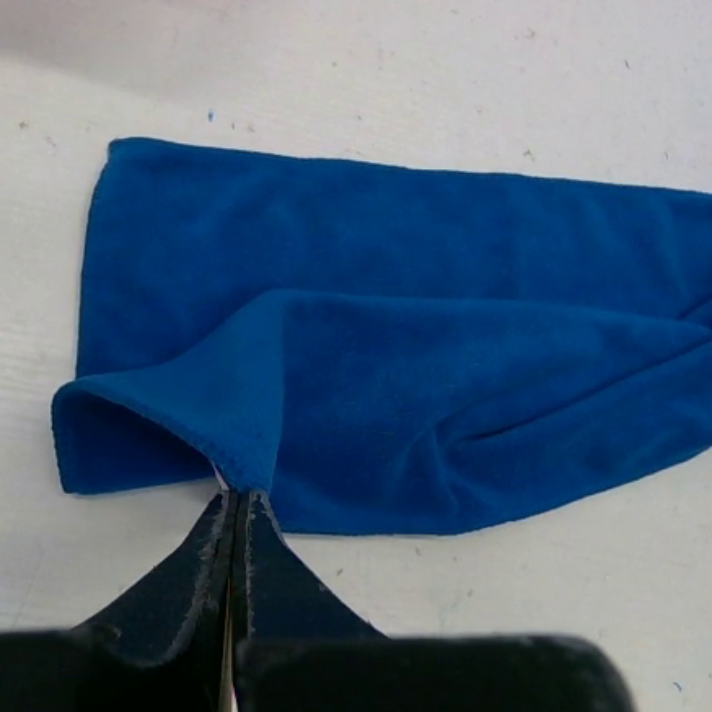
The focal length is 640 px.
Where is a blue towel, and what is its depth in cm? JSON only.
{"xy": [391, 349], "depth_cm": 26.8}
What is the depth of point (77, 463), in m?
0.236
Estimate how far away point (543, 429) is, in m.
0.279
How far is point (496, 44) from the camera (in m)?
0.319
